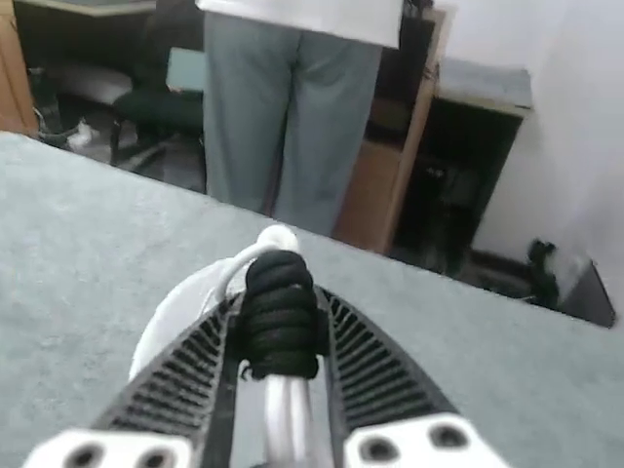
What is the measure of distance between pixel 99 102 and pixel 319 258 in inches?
74.39

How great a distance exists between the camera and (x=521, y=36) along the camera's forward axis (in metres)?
1.46

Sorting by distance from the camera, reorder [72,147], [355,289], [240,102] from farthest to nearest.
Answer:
[72,147] > [240,102] > [355,289]

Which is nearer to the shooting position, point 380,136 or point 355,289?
point 355,289

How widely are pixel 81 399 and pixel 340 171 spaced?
0.70 meters

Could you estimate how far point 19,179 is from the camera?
0.56m

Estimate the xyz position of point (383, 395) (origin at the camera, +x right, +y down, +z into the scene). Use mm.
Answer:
(16, 34, 90)

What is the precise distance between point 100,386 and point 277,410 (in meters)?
0.29

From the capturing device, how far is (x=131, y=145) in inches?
77.34

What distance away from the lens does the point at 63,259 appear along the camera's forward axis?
0.46 m

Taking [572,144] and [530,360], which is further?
[572,144]

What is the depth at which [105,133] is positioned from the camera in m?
2.05

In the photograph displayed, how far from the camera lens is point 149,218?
537 millimetres

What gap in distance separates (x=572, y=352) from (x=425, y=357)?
0.560 feet

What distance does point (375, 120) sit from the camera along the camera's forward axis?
1.17 m

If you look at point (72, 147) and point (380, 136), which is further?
point (72, 147)

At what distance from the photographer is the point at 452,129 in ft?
4.87

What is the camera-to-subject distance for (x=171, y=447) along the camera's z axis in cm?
7.4

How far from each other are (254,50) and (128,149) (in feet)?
4.44

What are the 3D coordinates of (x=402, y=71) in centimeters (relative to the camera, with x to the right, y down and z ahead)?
(23.7, -38.8, 110.5)

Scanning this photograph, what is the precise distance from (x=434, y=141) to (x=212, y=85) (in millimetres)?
913

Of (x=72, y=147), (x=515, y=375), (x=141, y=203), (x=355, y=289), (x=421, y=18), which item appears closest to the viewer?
(x=515, y=375)

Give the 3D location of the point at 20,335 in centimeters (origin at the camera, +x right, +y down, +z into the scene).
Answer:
(-23.9, 9.1, 37.3)
